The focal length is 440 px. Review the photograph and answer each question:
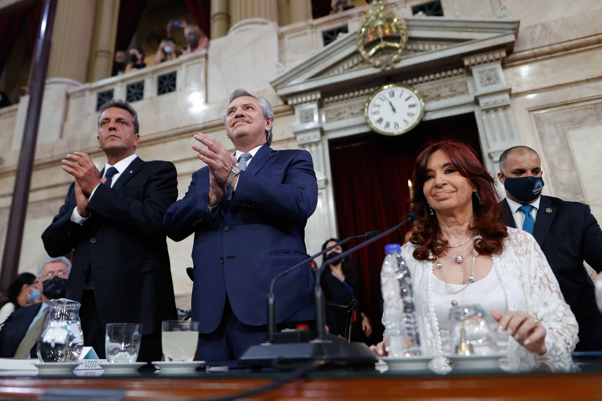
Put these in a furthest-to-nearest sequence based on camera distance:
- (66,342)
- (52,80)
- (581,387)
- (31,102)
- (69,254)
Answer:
(52,80) → (69,254) → (31,102) → (66,342) → (581,387)

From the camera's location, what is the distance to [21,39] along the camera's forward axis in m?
10.8

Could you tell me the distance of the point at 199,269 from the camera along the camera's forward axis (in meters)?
1.59

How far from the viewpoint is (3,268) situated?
3941 millimetres

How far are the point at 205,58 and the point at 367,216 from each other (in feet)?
9.89

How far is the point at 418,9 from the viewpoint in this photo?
521 centimetres

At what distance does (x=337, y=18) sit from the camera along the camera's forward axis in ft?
18.0

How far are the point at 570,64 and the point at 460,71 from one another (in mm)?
994

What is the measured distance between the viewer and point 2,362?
1.31 metres

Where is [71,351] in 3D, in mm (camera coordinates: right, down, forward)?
(-605, 398, 1159)

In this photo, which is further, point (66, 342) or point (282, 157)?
point (282, 157)

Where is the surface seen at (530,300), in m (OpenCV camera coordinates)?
(0.70, 0.31, 1.35)

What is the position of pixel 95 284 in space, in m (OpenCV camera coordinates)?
(-0.83, 0.34, 1.77)

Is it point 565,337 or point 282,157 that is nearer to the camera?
point 565,337

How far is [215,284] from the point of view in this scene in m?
1.53

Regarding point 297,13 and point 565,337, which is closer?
point 565,337

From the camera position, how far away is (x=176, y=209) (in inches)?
65.5

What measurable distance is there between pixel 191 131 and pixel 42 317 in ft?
10.7

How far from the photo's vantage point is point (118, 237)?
1869 millimetres

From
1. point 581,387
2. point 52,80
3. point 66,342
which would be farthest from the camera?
point 52,80

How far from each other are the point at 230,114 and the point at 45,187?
5.27 m

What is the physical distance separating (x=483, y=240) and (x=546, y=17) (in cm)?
402

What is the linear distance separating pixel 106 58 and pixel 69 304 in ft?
27.0
